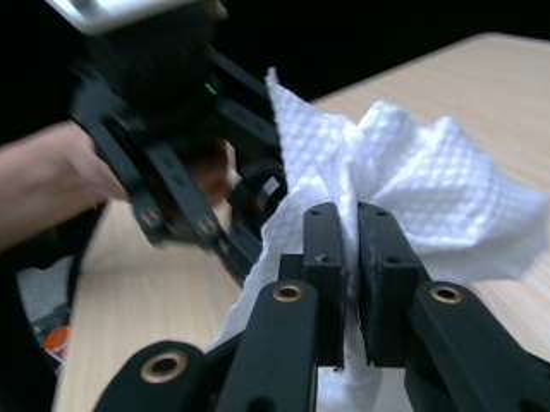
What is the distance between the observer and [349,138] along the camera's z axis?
118mm

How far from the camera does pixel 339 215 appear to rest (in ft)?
0.313

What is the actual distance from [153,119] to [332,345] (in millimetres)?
134

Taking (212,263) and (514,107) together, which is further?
(514,107)

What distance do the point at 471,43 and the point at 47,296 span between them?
1.670 meters

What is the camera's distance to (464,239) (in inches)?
3.96

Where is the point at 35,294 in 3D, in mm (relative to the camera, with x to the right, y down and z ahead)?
(-953, 354, 1572)

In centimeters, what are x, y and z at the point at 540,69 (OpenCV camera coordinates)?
(30.6, -15.8, 40.3)

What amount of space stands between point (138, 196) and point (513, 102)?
37.8 cm

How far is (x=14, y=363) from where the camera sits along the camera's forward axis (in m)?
0.423

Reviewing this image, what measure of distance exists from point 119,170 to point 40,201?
0.152 metres

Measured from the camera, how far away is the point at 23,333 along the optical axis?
42.0 cm

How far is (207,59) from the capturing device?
0.586 feet

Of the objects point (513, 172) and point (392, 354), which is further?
point (513, 172)

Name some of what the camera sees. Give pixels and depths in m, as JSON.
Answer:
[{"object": "white wipe", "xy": [408, 181], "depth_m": 0.112}]

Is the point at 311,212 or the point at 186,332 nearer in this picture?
the point at 311,212

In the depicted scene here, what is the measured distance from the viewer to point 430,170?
11.4 centimetres

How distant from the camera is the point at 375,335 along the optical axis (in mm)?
73
